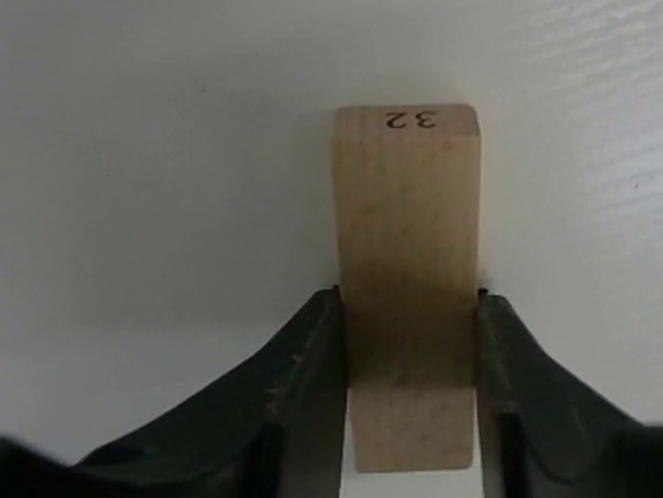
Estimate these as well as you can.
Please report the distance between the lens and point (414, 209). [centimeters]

12.8cm

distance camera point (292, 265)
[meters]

0.149m

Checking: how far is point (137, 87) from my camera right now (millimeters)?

133mm

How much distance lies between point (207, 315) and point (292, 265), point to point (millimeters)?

21mm

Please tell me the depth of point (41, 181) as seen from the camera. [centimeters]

14.4cm

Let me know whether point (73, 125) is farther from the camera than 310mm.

no

